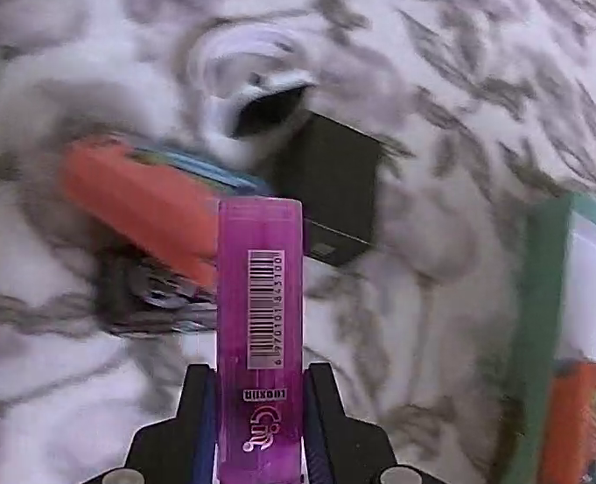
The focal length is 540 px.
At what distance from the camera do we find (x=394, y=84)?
10.52 inches

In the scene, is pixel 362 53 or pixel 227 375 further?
pixel 362 53

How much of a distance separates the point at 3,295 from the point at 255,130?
0.403 ft

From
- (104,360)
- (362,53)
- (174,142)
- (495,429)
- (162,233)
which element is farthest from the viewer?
(362,53)

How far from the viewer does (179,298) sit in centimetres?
17.6

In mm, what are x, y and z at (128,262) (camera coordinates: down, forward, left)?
(7, 174, 57)

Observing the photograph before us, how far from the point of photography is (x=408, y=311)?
0.776 feet

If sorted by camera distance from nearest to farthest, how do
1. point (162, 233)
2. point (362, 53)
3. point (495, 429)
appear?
point (162, 233), point (495, 429), point (362, 53)

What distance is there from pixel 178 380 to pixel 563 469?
0.189m

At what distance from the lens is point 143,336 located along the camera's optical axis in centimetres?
19.3

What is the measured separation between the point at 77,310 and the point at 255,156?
9.8cm

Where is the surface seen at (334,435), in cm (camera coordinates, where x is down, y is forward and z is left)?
(3.5, 9.2, -0.7)

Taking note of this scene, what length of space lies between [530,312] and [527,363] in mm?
26

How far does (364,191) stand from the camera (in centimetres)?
21.3

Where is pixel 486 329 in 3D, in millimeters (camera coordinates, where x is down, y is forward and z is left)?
(43, 250, -93)

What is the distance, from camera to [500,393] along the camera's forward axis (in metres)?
0.245

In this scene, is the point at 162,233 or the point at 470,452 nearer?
the point at 162,233

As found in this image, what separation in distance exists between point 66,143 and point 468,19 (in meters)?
0.247

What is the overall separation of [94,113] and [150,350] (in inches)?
3.92

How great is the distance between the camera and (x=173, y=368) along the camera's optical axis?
7.63 inches

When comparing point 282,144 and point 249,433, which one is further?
point 282,144

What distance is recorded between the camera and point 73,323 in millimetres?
184

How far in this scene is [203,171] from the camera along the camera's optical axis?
0.646 feet
